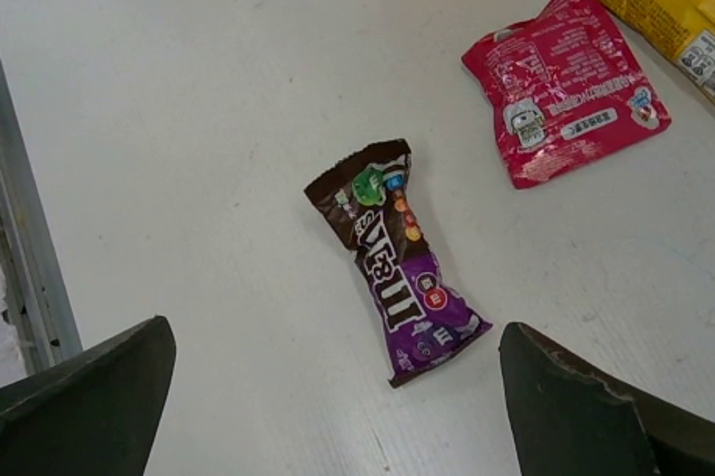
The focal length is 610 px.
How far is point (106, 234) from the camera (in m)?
0.411
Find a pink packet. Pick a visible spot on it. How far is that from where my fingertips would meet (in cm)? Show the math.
Where the fingertips would meet: at (335, 336), depth ~ 14.9 cm
Pink packet: at (564, 101), depth ~ 33.3 cm
Ahead = object depth - fingertip depth = 33.3 - 14.9 = 18.4 cm
Right of the fingertips ~ 11.7 cm
Down from the fingertips ~ -10.8 cm
Distance = sqrt(ahead**2 + right**2 + down**2) = sqrt(18.4**2 + 11.7**2 + (-10.8)**2) = 24.3 cm
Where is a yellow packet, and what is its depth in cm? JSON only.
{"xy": [697, 17], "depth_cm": 30.7}
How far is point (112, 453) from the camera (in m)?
0.113
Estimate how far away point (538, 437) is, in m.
0.121
